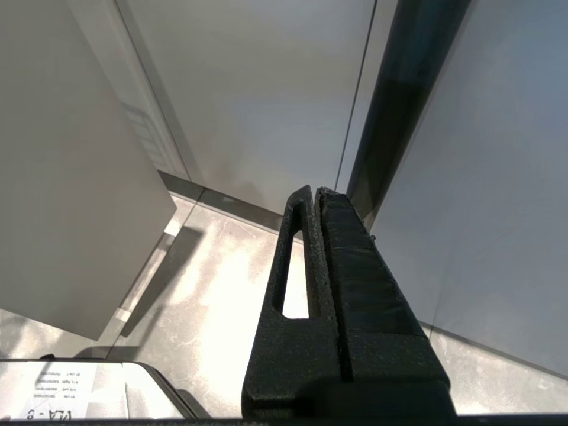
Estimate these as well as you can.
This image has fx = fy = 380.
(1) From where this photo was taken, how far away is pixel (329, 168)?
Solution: Approximately 56.8 cm.
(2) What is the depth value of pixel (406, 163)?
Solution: Estimated at 38.2 cm.
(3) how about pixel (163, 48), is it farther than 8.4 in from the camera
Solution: yep
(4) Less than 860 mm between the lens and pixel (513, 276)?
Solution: yep
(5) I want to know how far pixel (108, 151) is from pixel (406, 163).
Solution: Straight line: 40.9 cm.
